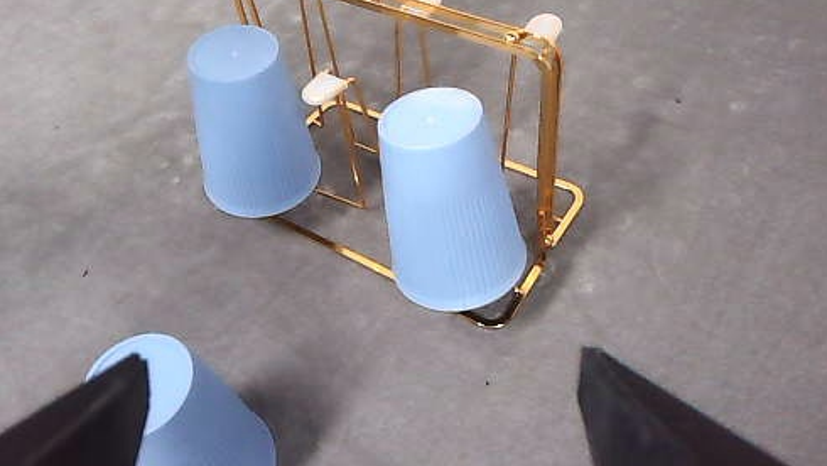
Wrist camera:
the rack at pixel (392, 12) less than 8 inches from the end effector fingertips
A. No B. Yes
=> A.
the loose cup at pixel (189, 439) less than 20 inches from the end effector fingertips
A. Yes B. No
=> A.
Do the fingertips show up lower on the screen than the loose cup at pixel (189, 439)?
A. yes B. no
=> B.
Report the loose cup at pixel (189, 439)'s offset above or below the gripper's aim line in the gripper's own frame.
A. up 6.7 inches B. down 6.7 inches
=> B.
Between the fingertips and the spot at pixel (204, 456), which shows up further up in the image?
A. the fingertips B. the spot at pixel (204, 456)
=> A.
